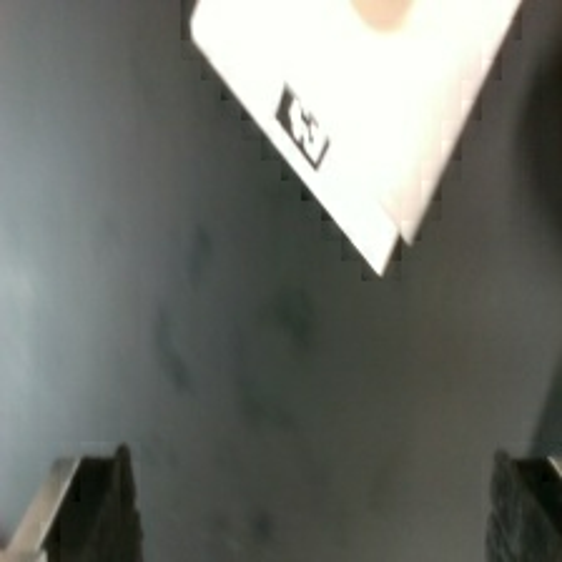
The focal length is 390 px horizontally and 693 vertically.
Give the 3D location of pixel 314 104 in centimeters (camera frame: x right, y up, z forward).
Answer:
(0.7, 2.3, 9.4)

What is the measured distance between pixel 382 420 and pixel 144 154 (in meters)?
0.119

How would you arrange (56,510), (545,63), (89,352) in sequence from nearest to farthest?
(56,510) → (545,63) → (89,352)

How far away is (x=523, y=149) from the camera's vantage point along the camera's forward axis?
154 mm

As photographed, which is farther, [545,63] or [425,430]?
[425,430]

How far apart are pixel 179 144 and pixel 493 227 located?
0.416ft

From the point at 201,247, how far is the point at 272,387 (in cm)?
4.6

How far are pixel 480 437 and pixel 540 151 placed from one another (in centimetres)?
7.1

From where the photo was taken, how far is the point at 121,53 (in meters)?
0.154

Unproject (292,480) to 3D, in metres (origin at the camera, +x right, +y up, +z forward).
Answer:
(0.003, -0.052, 0.181)

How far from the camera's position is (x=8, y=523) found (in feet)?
0.626

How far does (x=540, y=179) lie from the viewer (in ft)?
0.511

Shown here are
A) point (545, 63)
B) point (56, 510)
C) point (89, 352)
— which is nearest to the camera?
point (56, 510)

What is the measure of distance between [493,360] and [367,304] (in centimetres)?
5.5

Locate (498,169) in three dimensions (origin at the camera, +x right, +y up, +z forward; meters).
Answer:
(0.083, 0.024, 0.156)

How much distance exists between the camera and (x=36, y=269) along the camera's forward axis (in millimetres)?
170

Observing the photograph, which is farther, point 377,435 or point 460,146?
point 377,435

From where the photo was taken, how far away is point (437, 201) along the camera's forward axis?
0.520ft

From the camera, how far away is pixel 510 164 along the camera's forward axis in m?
0.155

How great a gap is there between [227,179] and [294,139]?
30 millimetres

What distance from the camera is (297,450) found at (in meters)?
0.178

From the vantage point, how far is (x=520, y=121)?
15.2 cm

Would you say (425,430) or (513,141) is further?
(425,430)
